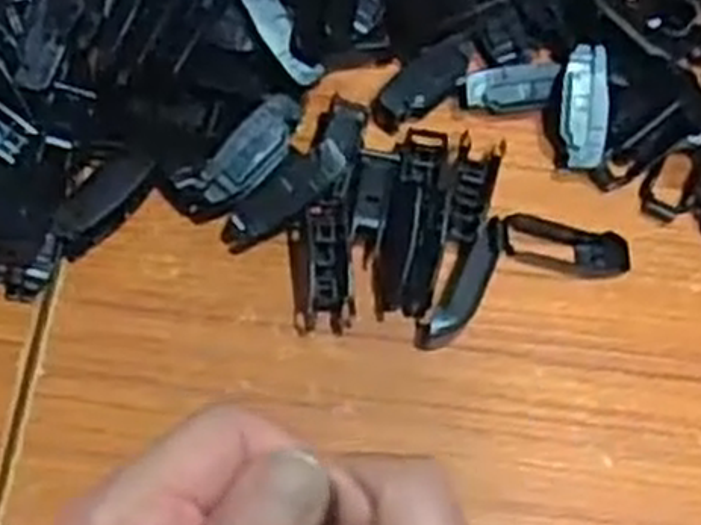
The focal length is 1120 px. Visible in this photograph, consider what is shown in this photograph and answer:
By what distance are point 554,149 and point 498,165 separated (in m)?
0.028

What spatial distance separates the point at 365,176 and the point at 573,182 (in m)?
0.086

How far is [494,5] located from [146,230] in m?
0.171

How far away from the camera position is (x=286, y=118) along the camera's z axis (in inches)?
16.39

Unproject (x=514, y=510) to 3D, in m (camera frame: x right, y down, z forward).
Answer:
(0.056, 0.086, 0.391)

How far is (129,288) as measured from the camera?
1.358ft

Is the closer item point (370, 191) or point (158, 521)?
point (158, 521)

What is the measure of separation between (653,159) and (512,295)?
8.4 centimetres

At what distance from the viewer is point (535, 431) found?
0.406 meters

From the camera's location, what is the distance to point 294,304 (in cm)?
41.8

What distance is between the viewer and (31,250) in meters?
0.396

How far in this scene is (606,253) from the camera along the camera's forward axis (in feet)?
1.424

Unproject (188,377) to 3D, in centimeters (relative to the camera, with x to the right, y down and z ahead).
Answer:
(-5.9, 4.1, 40.1)

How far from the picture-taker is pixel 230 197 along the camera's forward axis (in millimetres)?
410

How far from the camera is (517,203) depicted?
0.447 meters

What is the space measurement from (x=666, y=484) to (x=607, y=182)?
12.2cm

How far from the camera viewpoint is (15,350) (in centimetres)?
39.8

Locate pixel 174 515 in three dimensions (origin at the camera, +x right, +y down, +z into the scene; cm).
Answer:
(-4.2, 6.0, 26.5)

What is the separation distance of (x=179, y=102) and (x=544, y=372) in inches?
6.59
